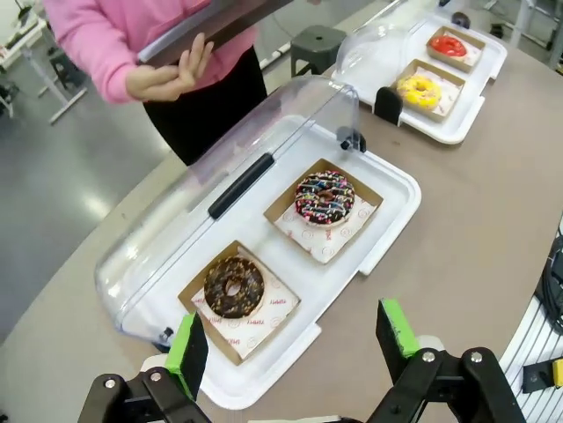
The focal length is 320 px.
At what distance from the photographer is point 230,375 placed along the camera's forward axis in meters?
0.413

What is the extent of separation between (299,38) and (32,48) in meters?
4.729

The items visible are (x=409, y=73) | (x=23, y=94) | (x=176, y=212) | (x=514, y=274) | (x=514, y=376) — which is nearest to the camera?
(x=176, y=212)

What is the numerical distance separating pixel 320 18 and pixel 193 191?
2634 mm

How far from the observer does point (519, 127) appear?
530 millimetres

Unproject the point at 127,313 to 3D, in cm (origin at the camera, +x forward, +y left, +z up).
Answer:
(30.3, 16.4, -10.4)

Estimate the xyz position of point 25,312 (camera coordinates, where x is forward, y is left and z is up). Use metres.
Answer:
(1.503, 1.649, -0.621)

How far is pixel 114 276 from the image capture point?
12.61 inches

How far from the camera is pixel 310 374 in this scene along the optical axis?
16.06 inches

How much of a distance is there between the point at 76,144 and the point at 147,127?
26.74 inches

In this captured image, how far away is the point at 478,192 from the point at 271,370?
0.447 metres

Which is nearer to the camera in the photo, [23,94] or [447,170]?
[447,170]

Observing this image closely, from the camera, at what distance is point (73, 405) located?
121.3cm

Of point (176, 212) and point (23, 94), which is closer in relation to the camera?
point (176, 212)

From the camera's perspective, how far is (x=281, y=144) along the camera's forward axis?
1.164 ft

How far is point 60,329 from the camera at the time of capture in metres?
1.424

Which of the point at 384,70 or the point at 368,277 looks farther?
the point at 384,70

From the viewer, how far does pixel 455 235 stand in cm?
46.1

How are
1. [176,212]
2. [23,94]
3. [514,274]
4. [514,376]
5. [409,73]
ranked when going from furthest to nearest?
[23,94]
[409,73]
[514,376]
[514,274]
[176,212]

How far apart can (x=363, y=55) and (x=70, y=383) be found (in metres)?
1.906

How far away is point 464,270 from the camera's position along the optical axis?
434 mm

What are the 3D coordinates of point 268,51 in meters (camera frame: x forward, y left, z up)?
(2.219, 0.096, 1.255)

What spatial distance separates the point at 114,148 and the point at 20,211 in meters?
0.980
